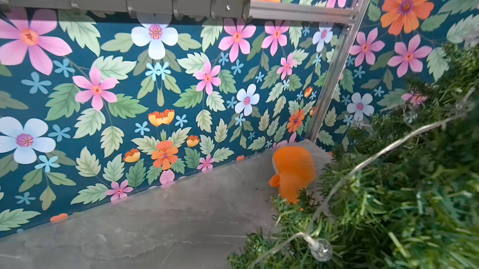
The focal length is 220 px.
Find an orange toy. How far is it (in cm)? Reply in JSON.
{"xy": [293, 162], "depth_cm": 61.3}
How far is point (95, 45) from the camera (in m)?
0.38
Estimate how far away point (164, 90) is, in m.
0.48
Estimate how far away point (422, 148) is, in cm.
15.5
